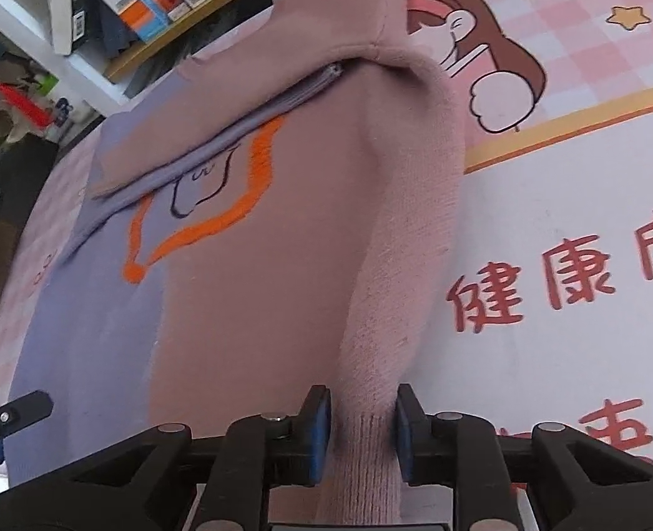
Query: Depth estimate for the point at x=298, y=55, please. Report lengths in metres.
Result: About 0.30 m.
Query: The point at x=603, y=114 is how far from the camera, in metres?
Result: About 0.18 m.
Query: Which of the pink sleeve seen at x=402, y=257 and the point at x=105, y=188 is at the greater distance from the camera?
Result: The point at x=105, y=188.
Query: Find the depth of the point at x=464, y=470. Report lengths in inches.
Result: About 3 in.
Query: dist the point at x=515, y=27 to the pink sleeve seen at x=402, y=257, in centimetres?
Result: About 18 cm.
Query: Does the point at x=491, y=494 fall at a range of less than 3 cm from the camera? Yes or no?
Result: No.
